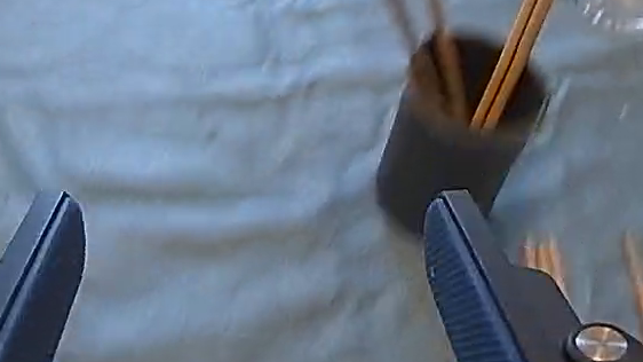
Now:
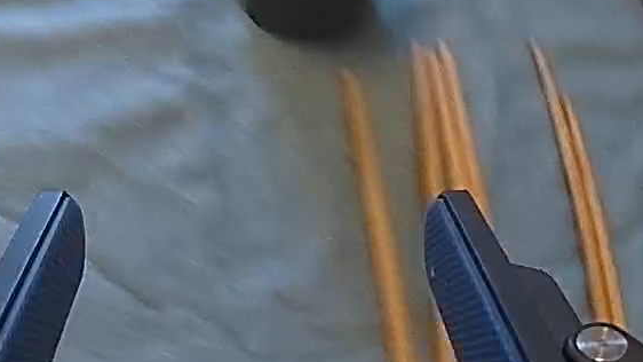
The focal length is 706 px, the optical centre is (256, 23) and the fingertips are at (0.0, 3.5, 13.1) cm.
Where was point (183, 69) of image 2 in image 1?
[329, 267]
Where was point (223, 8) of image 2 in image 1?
[362, 209]
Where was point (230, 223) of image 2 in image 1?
out of view
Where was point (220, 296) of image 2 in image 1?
out of view
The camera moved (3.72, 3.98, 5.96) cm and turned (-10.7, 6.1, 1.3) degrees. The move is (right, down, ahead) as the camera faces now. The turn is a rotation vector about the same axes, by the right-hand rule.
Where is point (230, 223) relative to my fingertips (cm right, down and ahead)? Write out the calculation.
Same point in image 1: out of view, so can't triangulate
Depth by eye ≈ 28.3 cm
Right of the camera ≈ -1.1 cm
Down from the camera ≈ 8.3 cm
Offset = (right, down, depth) - fingertips = (-1.1, 8.3, 28.3) - (0.0, 3.5, 13.1) = (-1.1, 4.8, 15.2) cm
Between the fingers? no
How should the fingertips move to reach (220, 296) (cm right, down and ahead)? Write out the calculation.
Same point in image 1: out of view, so can't triangulate
Depth by eye ≈ 26.0 cm
Right of the camera ≈ -1.4 cm
Down from the camera ≈ 10.6 cm
Offset = (right, down, depth) - fingertips = (-1.4, 10.6, 26.0) - (0.0, 3.5, 13.1) = (-1.4, 7.1, 12.9) cm
Between the fingers? no
